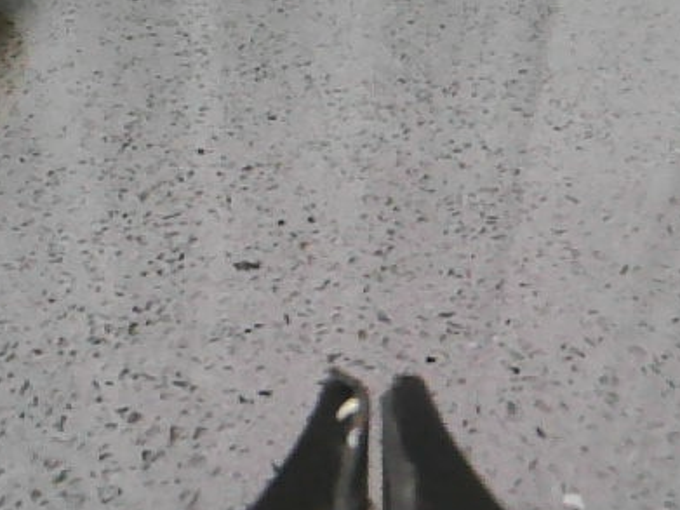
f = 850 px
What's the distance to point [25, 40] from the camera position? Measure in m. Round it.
roughly 0.28 meters
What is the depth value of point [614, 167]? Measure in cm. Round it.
roughly 24 centimeters
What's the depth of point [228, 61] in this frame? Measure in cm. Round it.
roughly 28 centimeters
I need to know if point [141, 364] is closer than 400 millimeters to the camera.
yes
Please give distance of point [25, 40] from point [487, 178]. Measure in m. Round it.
roughly 0.16 meters
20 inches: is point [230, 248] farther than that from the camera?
no
